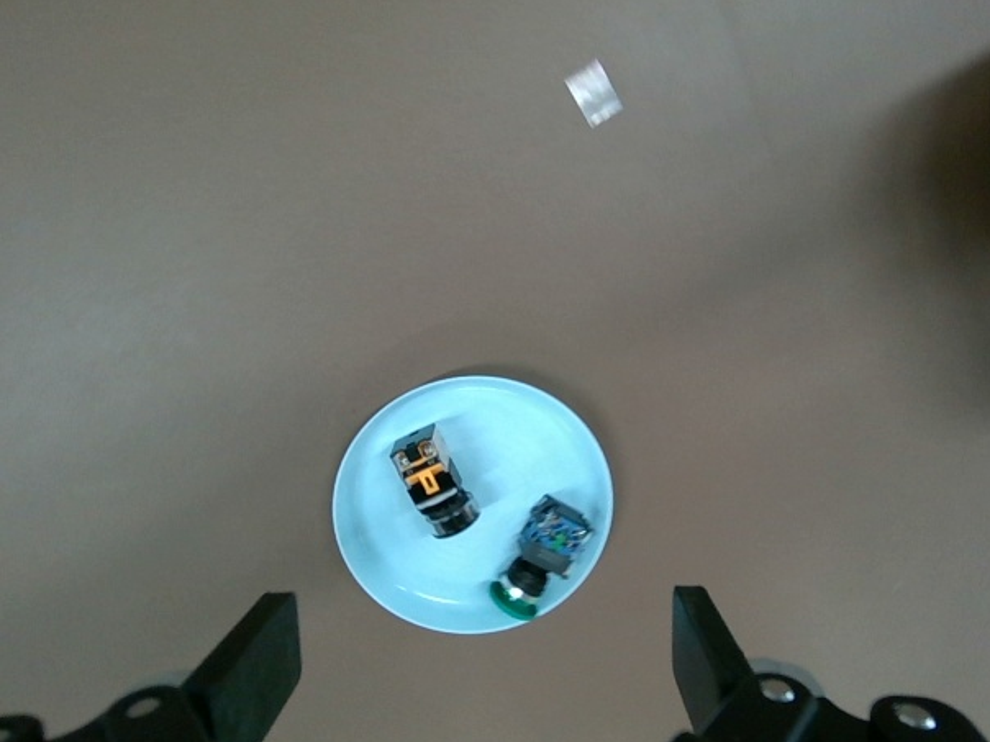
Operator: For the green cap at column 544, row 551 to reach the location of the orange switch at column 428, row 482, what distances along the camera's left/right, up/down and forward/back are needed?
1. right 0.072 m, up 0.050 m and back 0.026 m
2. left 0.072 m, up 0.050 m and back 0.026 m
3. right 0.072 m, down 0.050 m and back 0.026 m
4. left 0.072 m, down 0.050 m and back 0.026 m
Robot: 2. left 0.072 m, up 0.050 m and back 0.026 m
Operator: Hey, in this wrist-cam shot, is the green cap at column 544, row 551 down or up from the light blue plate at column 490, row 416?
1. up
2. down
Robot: 2. down
